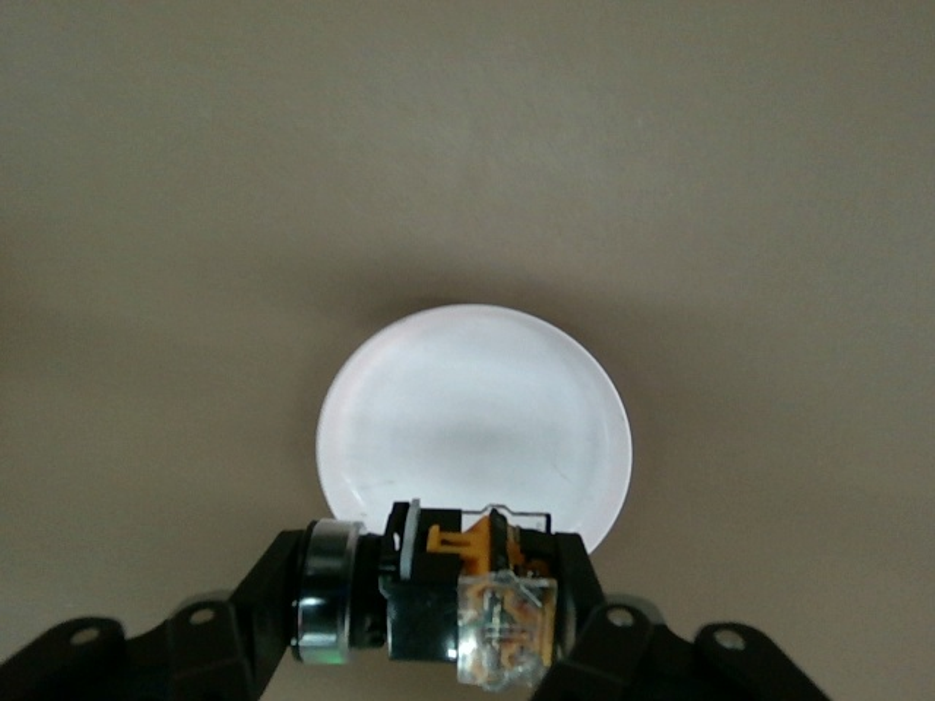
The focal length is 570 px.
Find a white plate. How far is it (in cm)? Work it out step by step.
Pixel: (472, 405)
Opposite edges: (323, 410), (628, 435)
Apparent span = √((628 - 323)² + (435 - 410)²) = 306 px
Actual span ≈ 17.7 cm
Depth = focal length × actual span / apparent span = 570 × 17.7 / 306 = 33.0 cm
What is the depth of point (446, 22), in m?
0.299
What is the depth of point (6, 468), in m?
0.369
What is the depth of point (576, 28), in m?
0.296
